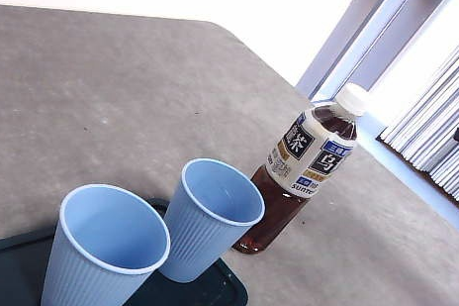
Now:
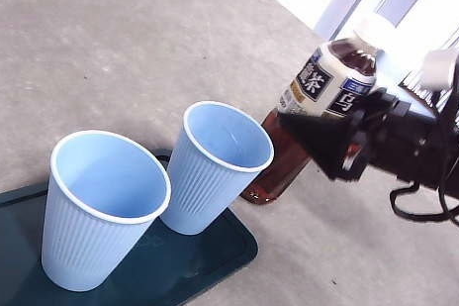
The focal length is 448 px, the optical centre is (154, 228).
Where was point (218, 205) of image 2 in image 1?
[211, 255]
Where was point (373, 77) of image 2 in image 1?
[352, 141]
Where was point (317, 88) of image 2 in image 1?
[300, 148]
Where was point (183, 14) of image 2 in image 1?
[177, 71]
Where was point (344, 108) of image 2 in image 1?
[325, 168]
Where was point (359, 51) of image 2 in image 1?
[340, 117]
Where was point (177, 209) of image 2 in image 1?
[172, 258]
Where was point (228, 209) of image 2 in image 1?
[220, 259]
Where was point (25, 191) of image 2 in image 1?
[26, 237]
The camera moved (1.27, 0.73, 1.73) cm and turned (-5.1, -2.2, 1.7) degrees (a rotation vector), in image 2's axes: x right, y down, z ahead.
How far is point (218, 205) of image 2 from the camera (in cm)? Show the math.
In image 1: (211, 255)
Lens distortion: small
Corrected for the turn = (211, 255) rotated by (5.1, 2.2, -1.7) degrees = (229, 213)
Disparity in x = 229 − 218 = 11 px
Pixels from centre = 229 − 154 = 75 px
Depth = (focal length × move right − pixels from centre × move ahead) / disparity = (448 × 1.27 − 75 × 1.73) / 11 = (568.96 − 129.75) / 11 = 439.21 / 11 = 39.9 cm
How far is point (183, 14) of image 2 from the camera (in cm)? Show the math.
In image 1: (177, 71)
Lens distortion: small
Corrected for the turn = (177, 71) rotated by (5.1, 2.2, -1.7) degrees = (190, 23)
Disparity in y = 23 − 14 = 9 px, too small to triangulate
Depth by eye ≈ 75.6 cm
